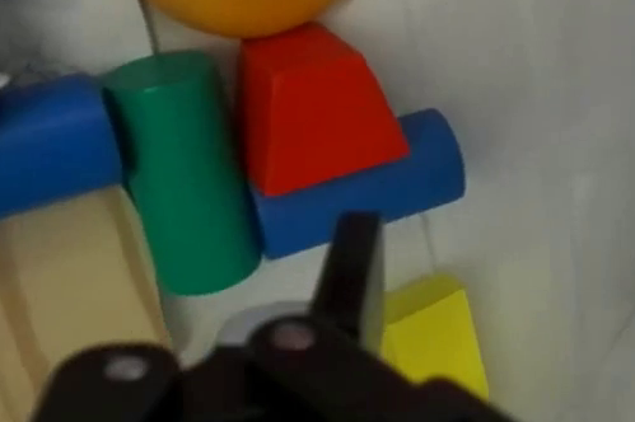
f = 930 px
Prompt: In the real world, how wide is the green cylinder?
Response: Looks like 1.1 inches.

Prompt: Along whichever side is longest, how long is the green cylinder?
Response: That's around 2.5 inches.

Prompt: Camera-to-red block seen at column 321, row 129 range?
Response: Roughly 9.4 inches from the viewpoint.

